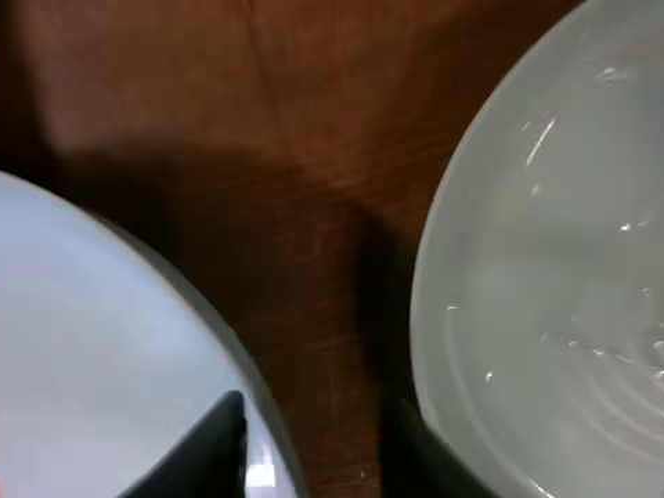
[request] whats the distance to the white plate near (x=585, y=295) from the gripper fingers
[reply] Around 87 millimetres to the white plate near (x=585, y=295).
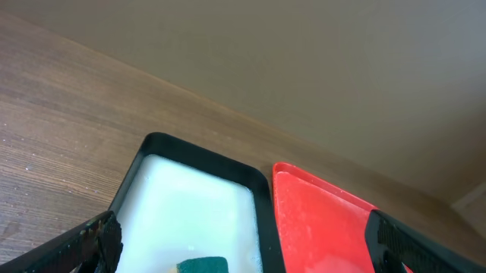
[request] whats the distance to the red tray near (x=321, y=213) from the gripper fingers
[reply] Around 390 millimetres to the red tray near (x=321, y=213).
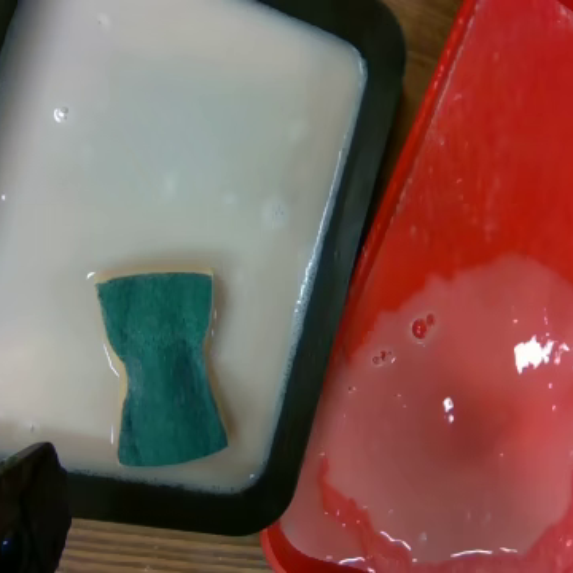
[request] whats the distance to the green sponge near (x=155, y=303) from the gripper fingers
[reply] Around 172 millimetres to the green sponge near (x=155, y=303).
